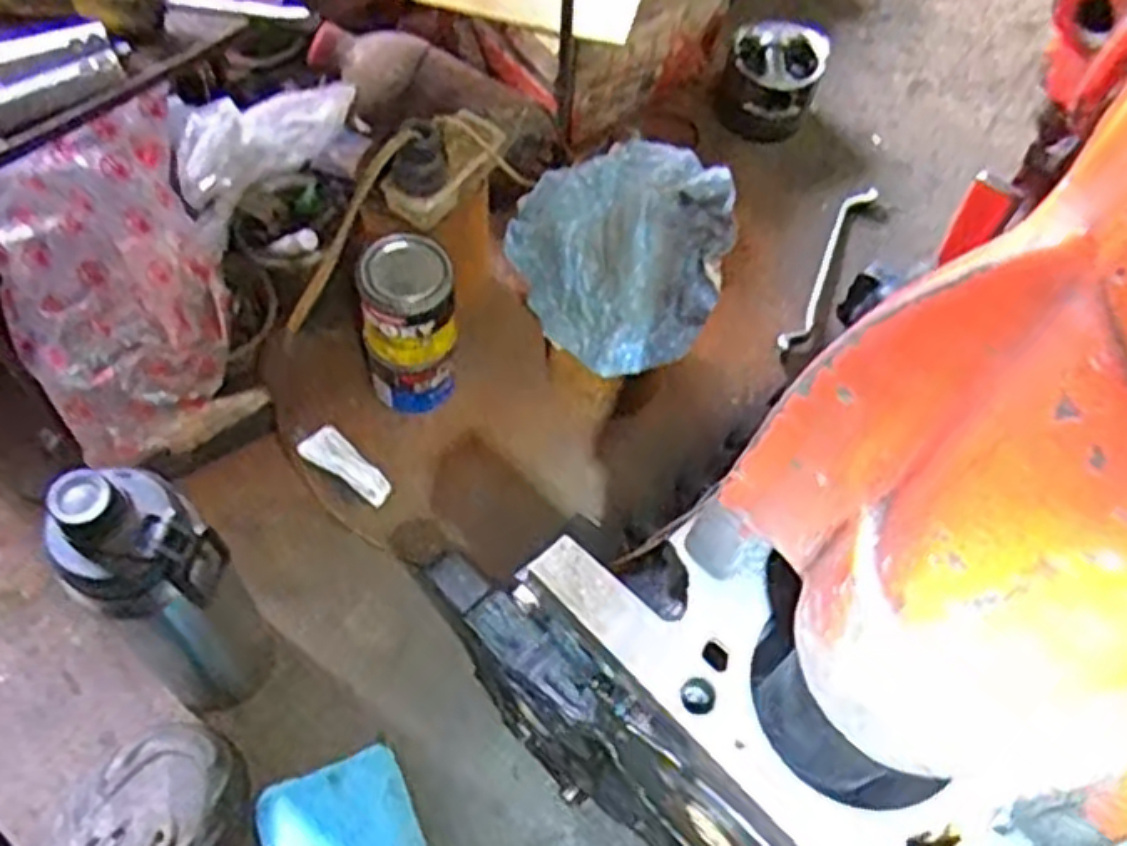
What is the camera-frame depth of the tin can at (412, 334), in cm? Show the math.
Opposite edges: (400, 233), (414, 414)
Real span across the view ≈ 14.4 cm
Apparent span = √((414 - 400)² + (414 - 233)²) = 182 px
Focal length ≈ 990 px
Distance from the camera = focal length × real span / apparent span = 990 × 14.4 / 182 = 78.3 cm
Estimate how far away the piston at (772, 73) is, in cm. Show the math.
Opposite edges: (790, 21), (753, 141)
Real span across the view ≈ 12.7 cm
Apparent span = √((790 - 753)² + (141 - 21)²) = 126 px
Distance from the camera = focal length × real span / apparent span = 990 × 12.7 / 126 = 99.8 cm
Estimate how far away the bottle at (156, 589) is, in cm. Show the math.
Opposite edges: (56, 477), (263, 683)
Real span across the view ≈ 18.2 cm
Apparent span = √((263 - 56)² + (683 - 477)²) = 292 px
Distance from the camera = focal length × real span / apparent span = 990 × 18.2 / 292 = 61.7 cm
